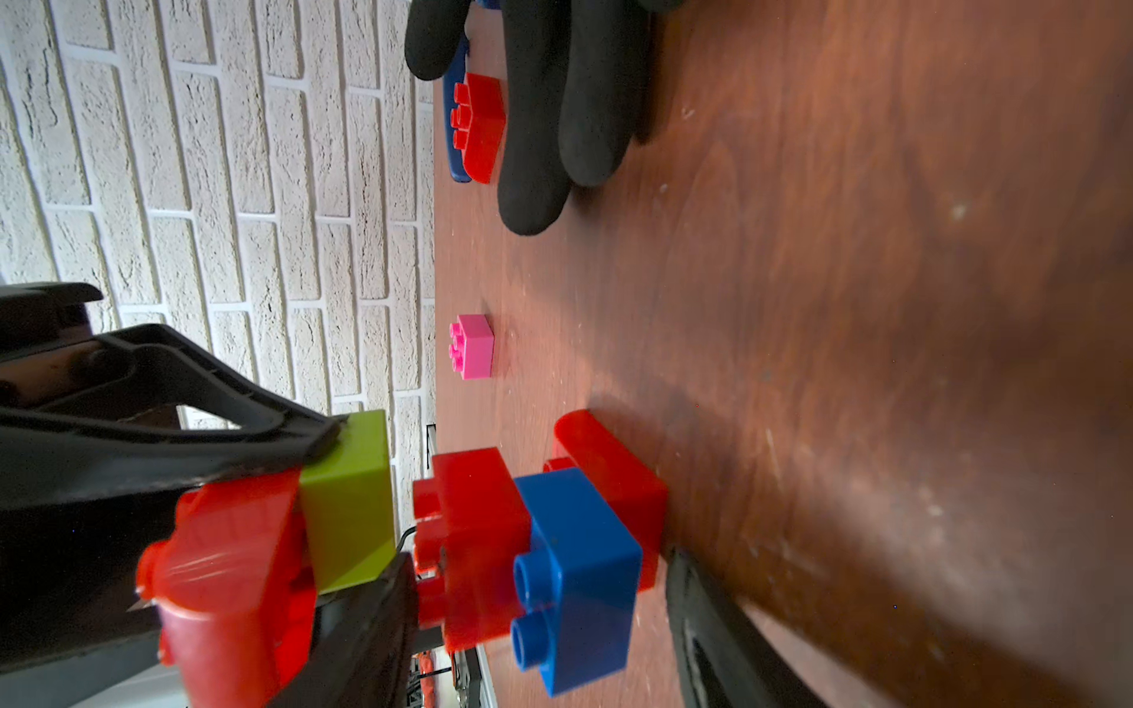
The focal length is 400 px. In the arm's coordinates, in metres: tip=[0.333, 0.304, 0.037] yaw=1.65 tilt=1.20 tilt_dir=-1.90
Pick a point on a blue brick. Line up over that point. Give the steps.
Blue brick: pixel (576, 570)
Where the gripper would land: (549, 574)
Gap right in the image ≈ 0.017 m
Gap up in the image ≈ 0.012 m
Image right, in the arm's axes = (cos(yaw), sin(yaw)) = (cos(1.65), sin(1.65)) = (-0.079, 0.997)
Image up, in the arm's axes = (-sin(yaw), cos(yaw)) = (-0.997, -0.079)
Move = gap right × image right + gap up × image up = 0.017 × (-0.079, 0.997) + 0.012 × (-0.997, -0.079) = (-0.013, 0.016) m
New position = tip + move = (0.333, 0.304) + (-0.013, 0.016) = (0.320, 0.320) m
Length of the move = √((-0.013)² + 0.016²) = 0.021 m
Lined up to begin with (within 0.02 m)? 0.021 ≥ 0.02, so no
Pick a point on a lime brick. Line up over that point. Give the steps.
Lime brick: pixel (350, 496)
Where the gripper would land: (549, 574)
Gap right in the image ≈ -0.022 m
Gap up in the image ≈ 0.016 m
Image right, in the arm's axes = (cos(yaw), sin(yaw)) = (cos(1.65), sin(1.65)) = (-0.079, 0.997)
Image up, in the arm's axes = (-sin(yaw), cos(yaw)) = (-0.997, -0.079)
Move = gap right × image right + gap up × image up = -0.022 × (-0.079, 0.997) + 0.016 × (-0.997, -0.079) = (-0.014, -0.023) m
New position = tip + move = (0.333, 0.304) + (-0.014, -0.023) = (0.319, 0.281) m
Length of the move = √((-0.014)² + (-0.023)²) = 0.027 m
Lined up to begin with (within 0.02 m)? 0.027 ≥ 0.02, so no
